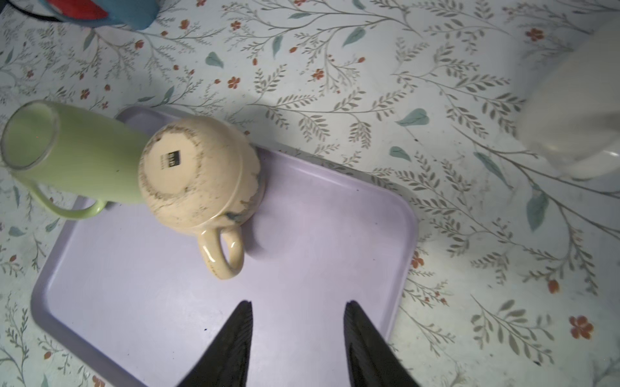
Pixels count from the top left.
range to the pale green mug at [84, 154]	18.6 cm
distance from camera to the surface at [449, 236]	20.1 cm
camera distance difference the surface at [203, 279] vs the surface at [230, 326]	15.7 cm
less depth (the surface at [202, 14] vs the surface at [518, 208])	the surface at [518, 208]
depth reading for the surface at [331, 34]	26.3 cm
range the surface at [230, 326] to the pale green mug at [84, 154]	20.7 cm
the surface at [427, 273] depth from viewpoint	19.9 cm
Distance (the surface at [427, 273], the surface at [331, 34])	26.9 cm
